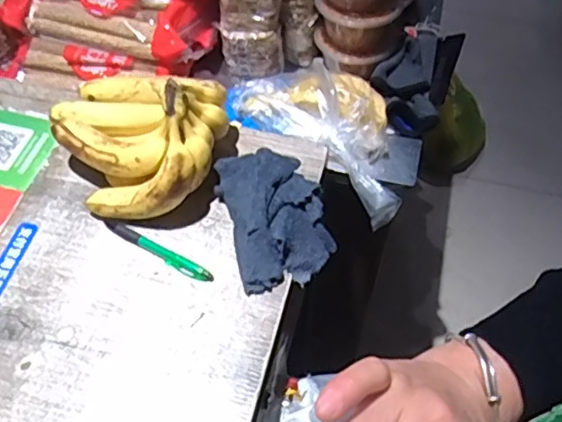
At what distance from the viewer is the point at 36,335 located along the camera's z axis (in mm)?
584

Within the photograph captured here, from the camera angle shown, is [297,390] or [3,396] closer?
[3,396]

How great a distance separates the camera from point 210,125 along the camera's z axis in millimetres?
647

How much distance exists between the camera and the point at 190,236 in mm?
651

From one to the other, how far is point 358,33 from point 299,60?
0.110m

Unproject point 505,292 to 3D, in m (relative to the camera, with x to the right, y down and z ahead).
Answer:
(0.617, 0.222, 1.622)

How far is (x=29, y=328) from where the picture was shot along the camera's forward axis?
58.9cm

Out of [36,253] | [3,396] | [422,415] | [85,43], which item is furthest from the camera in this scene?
[85,43]

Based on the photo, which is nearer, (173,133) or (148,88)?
(173,133)

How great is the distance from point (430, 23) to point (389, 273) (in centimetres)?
79.9

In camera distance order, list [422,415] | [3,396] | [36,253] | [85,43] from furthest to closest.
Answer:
[85,43], [36,253], [3,396], [422,415]

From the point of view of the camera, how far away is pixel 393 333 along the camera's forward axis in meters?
1.489

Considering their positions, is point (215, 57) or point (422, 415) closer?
point (422, 415)

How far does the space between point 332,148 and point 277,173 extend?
143mm

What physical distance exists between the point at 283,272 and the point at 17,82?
17.53 inches

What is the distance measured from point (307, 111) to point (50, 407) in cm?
45.4

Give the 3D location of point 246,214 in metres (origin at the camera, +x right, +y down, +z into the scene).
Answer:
(-0.035, 0.003, 0.619)

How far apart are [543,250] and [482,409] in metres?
1.540

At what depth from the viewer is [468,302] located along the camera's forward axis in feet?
5.275

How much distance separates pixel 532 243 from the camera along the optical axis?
1.723m

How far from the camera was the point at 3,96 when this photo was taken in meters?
0.769

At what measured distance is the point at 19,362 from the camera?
569 millimetres

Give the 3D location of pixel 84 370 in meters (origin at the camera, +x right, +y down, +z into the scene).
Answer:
(-0.181, 0.147, 0.565)
